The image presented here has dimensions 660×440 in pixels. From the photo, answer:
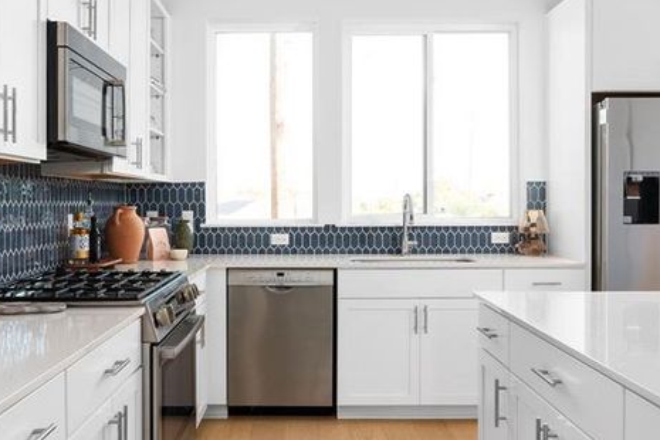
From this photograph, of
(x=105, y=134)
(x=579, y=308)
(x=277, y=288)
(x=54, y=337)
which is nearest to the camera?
(x=54, y=337)

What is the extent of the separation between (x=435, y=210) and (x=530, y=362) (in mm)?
2637

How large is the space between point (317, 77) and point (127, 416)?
2.84 m

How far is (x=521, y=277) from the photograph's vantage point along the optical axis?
152 inches

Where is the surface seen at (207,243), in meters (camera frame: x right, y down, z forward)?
(-0.77, 0.15, 4.43)

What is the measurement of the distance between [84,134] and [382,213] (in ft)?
8.16

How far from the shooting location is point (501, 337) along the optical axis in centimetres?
221

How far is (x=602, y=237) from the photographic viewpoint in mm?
3802

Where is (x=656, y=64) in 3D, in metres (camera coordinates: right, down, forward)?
(1.79, -0.85, 3.84)

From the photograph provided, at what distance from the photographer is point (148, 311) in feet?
7.31

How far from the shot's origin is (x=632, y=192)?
376 centimetres

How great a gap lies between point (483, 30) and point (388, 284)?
5.93ft

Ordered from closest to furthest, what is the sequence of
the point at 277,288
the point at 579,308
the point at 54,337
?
the point at 54,337
the point at 579,308
the point at 277,288

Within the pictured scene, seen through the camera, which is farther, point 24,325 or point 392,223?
point 392,223

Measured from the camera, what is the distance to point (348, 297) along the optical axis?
3895 mm

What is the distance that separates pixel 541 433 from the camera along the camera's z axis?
6.00ft

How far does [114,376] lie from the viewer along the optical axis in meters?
1.93

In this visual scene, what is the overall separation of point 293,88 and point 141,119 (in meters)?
1.31

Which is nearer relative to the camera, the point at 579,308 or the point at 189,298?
the point at 579,308

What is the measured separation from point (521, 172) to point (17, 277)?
3036 millimetres

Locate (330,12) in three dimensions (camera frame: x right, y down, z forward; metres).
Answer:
(0.00, -1.31, 4.39)

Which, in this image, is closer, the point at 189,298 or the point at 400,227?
the point at 189,298

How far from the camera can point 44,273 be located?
10.0 feet
